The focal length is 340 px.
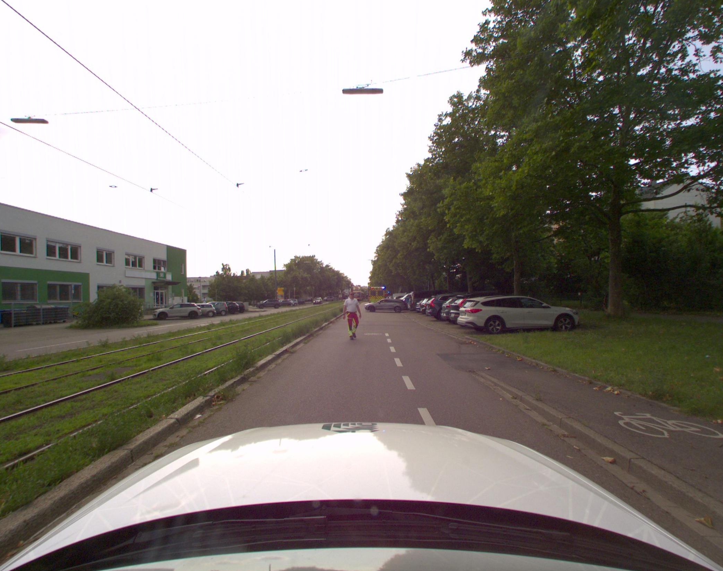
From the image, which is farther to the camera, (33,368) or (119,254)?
(119,254)

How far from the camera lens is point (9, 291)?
2525 cm

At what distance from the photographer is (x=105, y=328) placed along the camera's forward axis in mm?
21410

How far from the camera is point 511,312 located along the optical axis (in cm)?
1334

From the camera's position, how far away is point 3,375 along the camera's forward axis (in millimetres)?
6806

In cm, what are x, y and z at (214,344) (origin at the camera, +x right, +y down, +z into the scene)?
(-499, 198, 1110)

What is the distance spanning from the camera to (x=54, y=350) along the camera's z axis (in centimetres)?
1124

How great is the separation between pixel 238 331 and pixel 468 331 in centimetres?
1038

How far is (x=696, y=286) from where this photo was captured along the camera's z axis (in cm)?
1822

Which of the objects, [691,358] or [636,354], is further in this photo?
[636,354]

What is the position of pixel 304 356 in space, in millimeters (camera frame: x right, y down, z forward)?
(-1505, 1815, 8679)

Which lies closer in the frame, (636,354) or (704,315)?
(636,354)

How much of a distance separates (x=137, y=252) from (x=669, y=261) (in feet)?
161

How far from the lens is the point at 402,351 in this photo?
9.45 m

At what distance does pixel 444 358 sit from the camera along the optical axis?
27.6ft

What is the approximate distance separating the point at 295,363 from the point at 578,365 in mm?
5744

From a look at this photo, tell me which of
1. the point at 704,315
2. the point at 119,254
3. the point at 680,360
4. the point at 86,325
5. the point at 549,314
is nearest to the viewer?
the point at 680,360

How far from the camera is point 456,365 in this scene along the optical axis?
7445mm

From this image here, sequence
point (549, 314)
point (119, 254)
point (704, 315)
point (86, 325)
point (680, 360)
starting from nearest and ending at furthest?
point (680, 360) < point (549, 314) < point (704, 315) < point (86, 325) < point (119, 254)

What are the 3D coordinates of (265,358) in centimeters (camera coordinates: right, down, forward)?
(-222, 168, 765)

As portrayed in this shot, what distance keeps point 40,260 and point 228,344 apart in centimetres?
2895

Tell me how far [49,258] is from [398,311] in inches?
1285

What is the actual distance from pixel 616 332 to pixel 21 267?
3901 cm
